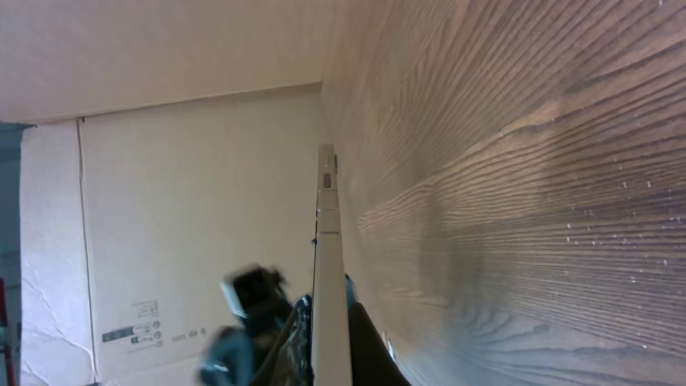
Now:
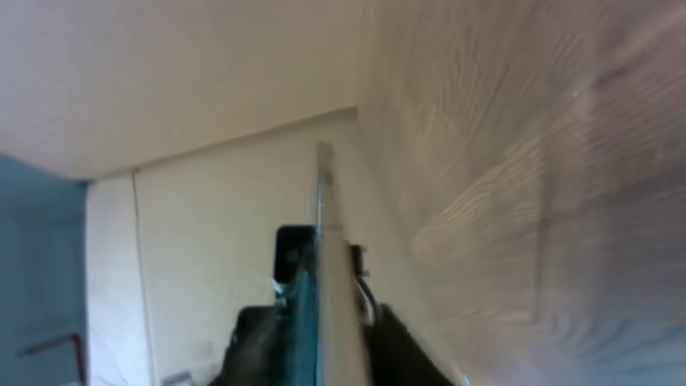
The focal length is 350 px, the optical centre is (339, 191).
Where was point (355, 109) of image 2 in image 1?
[319, 86]
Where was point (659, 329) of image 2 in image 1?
[531, 325]
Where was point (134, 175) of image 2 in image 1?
[79, 123]
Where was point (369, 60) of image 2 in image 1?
[337, 43]
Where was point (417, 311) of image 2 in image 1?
[356, 283]
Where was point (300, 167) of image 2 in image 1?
[258, 136]
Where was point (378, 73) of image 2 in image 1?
[345, 59]
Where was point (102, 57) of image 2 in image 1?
out of view
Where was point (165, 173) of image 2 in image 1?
[114, 126]
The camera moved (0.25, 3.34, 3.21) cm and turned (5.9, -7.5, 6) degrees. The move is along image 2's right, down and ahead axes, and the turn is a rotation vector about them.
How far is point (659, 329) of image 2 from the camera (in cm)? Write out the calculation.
Same point in image 1: (531, 325)
Lens distortion: small
With the camera's turn undone = (531, 325) rotated by (-5.9, 7.5, -6) degrees = (624, 356)
Parallax in x = 624 - 659 = -35 px
Pixels from centre = 624 - 339 = 285 px
Depth = (focal length * move right - pixels from centre * move ahead) / parallax = (350 * 0.25 - 285 * 3.21) / (-35) = (87.5 - 914.85) / (-35) = -827.35 / (-35) = 23.6 cm
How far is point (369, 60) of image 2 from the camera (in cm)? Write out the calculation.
Same point in image 1: (337, 43)
Lens distortion: small
With the camera's turn undone = (337, 43) rotated by (-5.9, 7.5, -6) degrees = (369, 82)
Parallax in y = 82 - 60 = 22 px
Pixels from centre = 82 - 191 = -109 px
Depth = (focal length * move down - pixels from centre * move ahead) / parallax = (350 * 3.34 - (-109) * 3.21) / 22 = (1169 - (-349.89)) / 22 = 1518.89 / 22 = 69.0 cm
